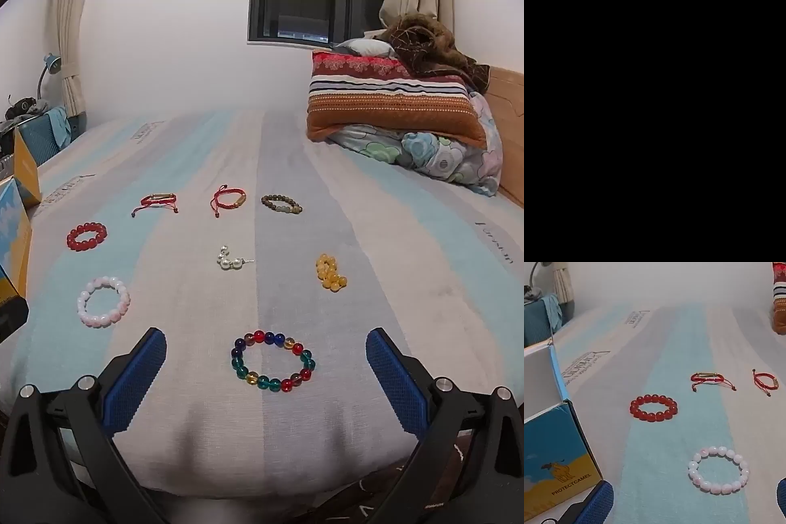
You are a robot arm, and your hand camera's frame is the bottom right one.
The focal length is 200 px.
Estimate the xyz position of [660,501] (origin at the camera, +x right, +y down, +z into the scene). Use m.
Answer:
(0.002, 0.115, 0.196)

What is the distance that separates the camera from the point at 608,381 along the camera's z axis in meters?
0.448

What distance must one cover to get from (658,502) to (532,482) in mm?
140

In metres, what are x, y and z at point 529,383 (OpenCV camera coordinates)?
(-0.241, -0.028, 0.336)

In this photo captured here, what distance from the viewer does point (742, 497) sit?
184 millimetres

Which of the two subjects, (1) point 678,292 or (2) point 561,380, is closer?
(2) point 561,380

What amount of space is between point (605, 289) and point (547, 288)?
0.416m

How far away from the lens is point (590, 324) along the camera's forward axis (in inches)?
41.16

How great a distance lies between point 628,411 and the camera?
1.110ft

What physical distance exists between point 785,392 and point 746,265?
1.084 meters

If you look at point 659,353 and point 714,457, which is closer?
point 714,457

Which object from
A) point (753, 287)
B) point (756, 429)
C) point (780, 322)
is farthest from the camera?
point (753, 287)

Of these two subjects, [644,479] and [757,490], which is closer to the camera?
[757,490]

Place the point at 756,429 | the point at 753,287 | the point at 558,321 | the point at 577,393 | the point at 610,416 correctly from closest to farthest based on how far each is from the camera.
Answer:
the point at 756,429, the point at 610,416, the point at 577,393, the point at 753,287, the point at 558,321

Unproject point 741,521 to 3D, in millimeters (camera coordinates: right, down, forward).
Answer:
(84, 129, 161)

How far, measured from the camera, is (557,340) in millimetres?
899

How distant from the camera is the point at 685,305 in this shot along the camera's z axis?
1179 millimetres

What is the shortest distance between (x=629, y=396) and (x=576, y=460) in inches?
7.95

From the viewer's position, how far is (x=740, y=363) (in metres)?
0.493

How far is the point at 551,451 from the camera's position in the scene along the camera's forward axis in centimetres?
17.2

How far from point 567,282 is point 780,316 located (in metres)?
1.282

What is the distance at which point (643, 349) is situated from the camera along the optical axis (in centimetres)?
63.4

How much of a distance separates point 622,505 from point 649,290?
127.4 centimetres
